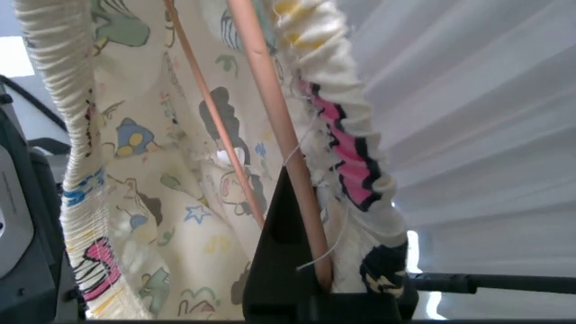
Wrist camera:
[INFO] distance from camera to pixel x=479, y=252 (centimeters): 108.7
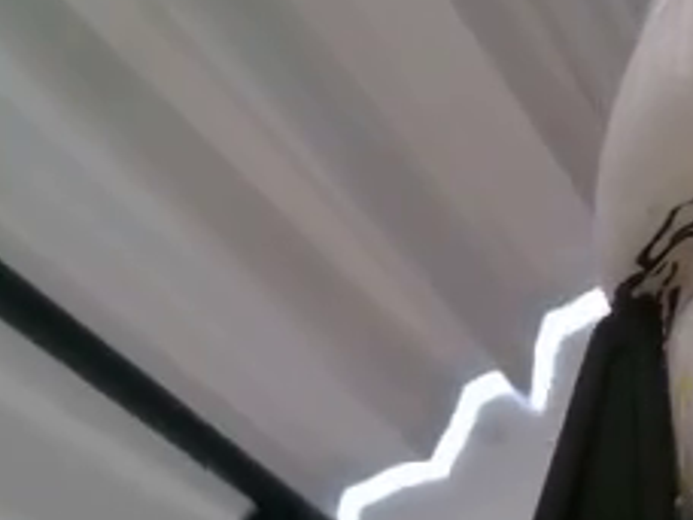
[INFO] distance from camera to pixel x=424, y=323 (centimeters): 142.9
